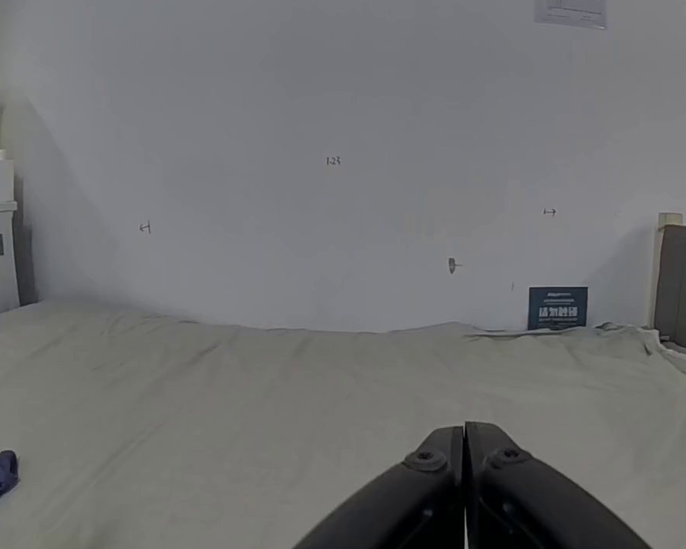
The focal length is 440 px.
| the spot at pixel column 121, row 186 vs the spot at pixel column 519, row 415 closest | The spot at pixel column 519, row 415. |
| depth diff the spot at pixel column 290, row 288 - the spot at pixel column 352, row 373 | 39.9 centimetres. |
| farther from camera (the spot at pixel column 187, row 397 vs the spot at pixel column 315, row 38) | The spot at pixel column 315, row 38. |
